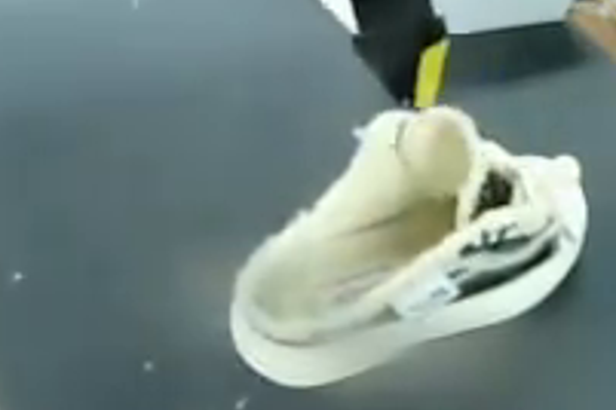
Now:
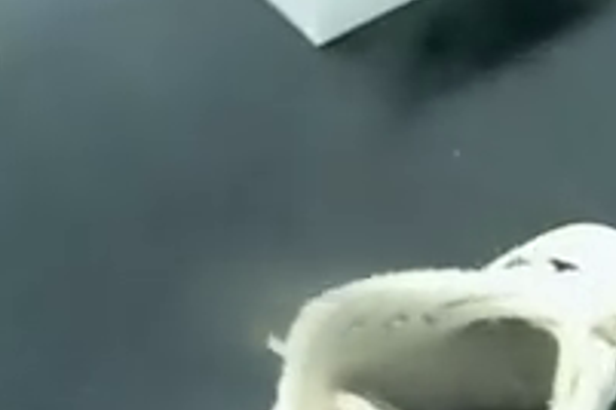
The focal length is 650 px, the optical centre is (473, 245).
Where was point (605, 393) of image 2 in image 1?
[540, 223]
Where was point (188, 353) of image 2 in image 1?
[263, 189]
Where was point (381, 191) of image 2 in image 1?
hidden
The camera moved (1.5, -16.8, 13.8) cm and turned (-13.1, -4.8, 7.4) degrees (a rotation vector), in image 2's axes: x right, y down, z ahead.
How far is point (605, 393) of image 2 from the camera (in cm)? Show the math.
Same point in image 1: (540, 223)
Lens distortion: small
With the camera's turn undone = (540, 223) rotated by (13.1, 4.8, -7.4) degrees = (586, 57)
Shift in y = 57 − 393 = -336 px
Pixels from centre = 57 − 245 = -188 px
Depth = (focal length × move down − pixels from centre × move ahead) ÷ shift = (650 × (-16.8) − (-188) × 13.8) ÷ (-336) = (-10920 − (-2594.4)) ÷ (-336) = -8325.6 ÷ (-336) = 24.8 cm
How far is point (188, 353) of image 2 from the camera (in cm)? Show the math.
Same point in image 1: (263, 189)
Lens distortion: too large to triangulate
Estimated depth ≈ 27.8 cm
